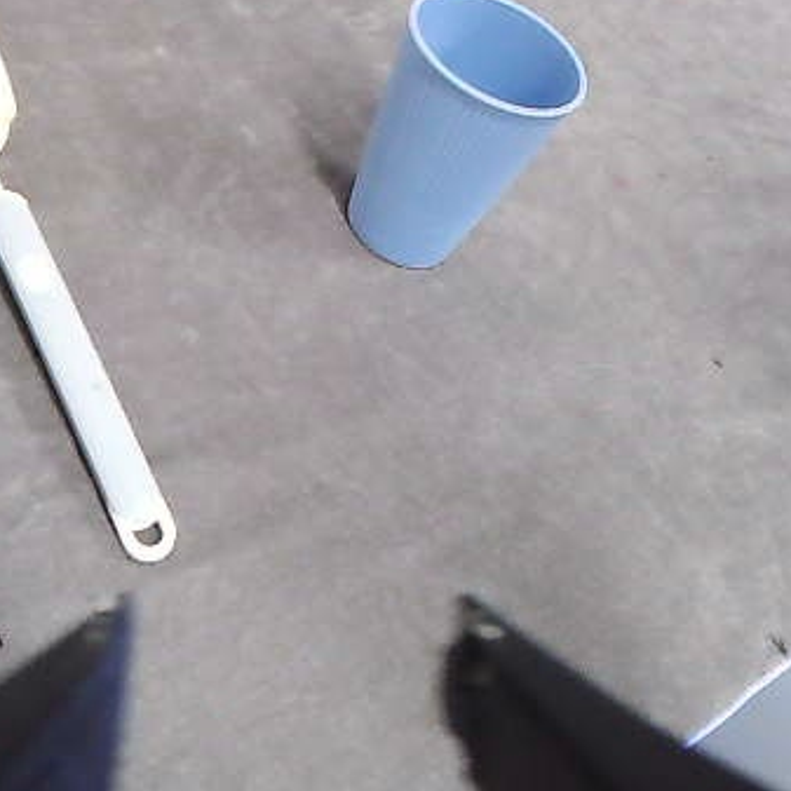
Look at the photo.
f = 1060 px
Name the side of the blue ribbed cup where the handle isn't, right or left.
Right.
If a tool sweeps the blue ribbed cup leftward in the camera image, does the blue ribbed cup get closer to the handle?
Yes.
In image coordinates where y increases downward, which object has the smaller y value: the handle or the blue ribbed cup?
The blue ribbed cup.
